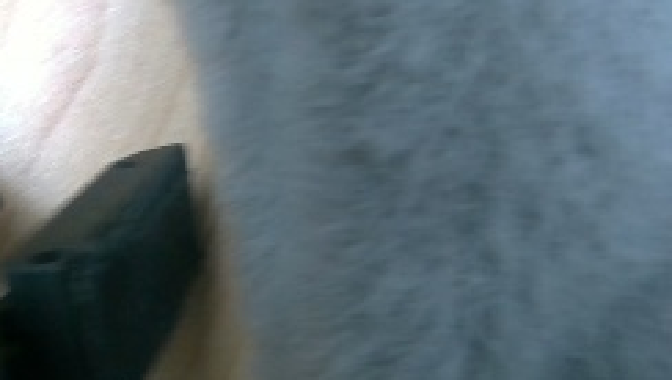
How far does point (78, 345) lie from the point of view of this shot?

64 mm

Report the depth value at point (210, 373).

102 mm

Does the gap between the lens and point (180, 172) exceed 200 mm? Answer yes or no.

No

Quick one: depth of point (218, 265)?

97 mm

Taking 90 mm as the threshold, is point (108, 67) beyond it from the camera? Answer yes or no.

Yes

